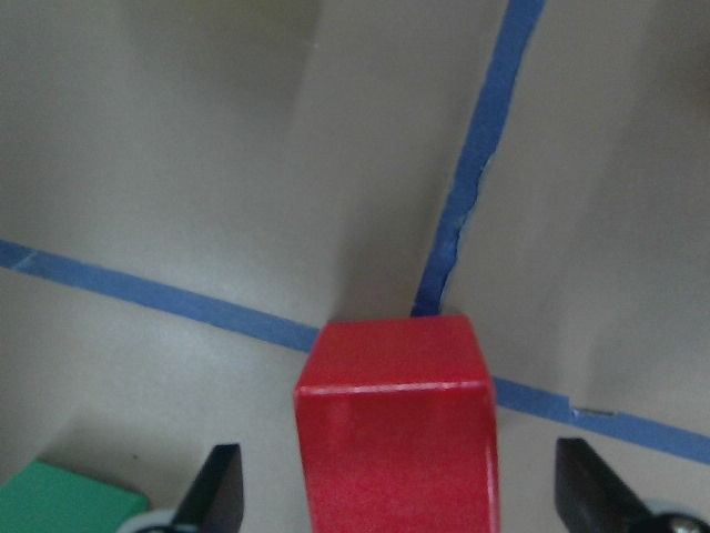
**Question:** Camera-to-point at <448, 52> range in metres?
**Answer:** Roughly 0.150 m

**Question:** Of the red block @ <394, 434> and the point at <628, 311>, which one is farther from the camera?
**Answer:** The point at <628, 311>

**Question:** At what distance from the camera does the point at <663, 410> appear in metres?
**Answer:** Roughly 0.169 m

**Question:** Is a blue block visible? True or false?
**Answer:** False

